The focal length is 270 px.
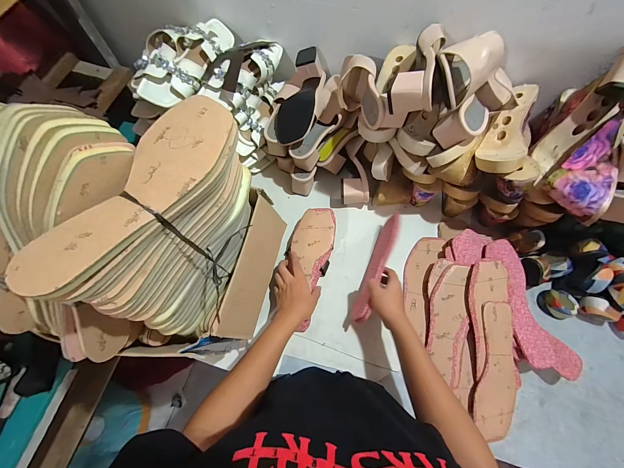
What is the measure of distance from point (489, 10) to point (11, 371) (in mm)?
1200

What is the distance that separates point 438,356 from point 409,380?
14.1cm

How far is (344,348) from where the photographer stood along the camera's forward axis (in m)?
0.53

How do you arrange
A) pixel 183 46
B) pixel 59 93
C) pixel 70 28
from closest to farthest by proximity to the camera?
pixel 183 46 < pixel 59 93 < pixel 70 28

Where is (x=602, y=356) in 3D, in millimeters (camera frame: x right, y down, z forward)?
(582, 245, 536)

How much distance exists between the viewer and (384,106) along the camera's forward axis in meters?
0.45

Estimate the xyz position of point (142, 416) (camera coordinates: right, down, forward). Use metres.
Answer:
(-0.688, 0.742, 1.085)

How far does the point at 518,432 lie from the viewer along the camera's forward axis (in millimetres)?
484

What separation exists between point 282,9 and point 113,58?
0.53 meters

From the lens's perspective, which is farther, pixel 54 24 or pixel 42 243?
pixel 54 24

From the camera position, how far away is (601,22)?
42.9 centimetres

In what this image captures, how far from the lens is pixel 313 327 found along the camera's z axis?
545mm

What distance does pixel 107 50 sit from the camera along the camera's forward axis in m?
0.72

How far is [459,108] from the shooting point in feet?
1.41

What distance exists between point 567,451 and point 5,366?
1137mm

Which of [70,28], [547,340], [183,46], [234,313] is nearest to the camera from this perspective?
[234,313]

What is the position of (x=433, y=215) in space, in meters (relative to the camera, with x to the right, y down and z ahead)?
(0.302, -0.047, 0.667)

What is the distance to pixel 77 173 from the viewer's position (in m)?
0.23

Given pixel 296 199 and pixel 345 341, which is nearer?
pixel 345 341

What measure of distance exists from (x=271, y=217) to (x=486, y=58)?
1.360 ft

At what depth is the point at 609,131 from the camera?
0.44 m

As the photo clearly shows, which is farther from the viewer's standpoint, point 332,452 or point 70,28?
point 70,28

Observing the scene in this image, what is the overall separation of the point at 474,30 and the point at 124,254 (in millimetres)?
656
